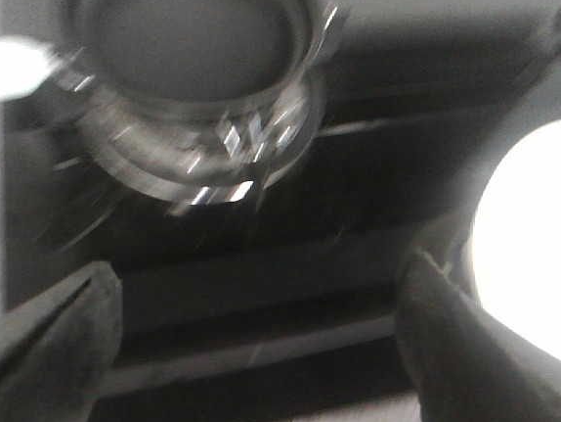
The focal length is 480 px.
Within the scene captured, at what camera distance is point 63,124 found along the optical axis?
0.35 metres

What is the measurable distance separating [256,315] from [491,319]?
0.768ft

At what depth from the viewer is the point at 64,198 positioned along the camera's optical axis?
0.32m

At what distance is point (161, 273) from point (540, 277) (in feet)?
0.77

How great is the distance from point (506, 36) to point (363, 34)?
4.93 inches

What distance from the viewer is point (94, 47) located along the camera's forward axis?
0.925 ft

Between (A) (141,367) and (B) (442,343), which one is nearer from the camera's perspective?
(B) (442,343)

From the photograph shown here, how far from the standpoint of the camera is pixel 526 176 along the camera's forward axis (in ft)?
1.01

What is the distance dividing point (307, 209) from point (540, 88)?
224 mm

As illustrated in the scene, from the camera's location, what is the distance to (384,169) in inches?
14.02

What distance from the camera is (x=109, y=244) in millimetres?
314

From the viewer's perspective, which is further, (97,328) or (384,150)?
(384,150)

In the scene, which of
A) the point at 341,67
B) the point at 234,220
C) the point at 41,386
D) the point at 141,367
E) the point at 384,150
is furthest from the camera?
the point at 341,67

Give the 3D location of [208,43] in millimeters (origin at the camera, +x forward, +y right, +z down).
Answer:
(302, -46, -107)

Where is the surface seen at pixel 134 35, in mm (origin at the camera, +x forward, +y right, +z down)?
(304, -94, -112)

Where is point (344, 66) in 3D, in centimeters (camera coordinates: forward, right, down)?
(38.9, 5.2, -11.8)

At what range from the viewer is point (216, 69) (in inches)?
11.65

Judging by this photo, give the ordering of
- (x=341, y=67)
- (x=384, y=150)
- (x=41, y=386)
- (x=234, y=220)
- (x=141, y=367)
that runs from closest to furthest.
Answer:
(x=41, y=386) < (x=141, y=367) < (x=234, y=220) < (x=384, y=150) < (x=341, y=67)

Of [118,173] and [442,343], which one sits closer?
[442,343]

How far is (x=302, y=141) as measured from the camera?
35.0 centimetres

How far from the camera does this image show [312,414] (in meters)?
0.29

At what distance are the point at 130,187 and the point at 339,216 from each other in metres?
0.15

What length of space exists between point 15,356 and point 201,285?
0.797ft
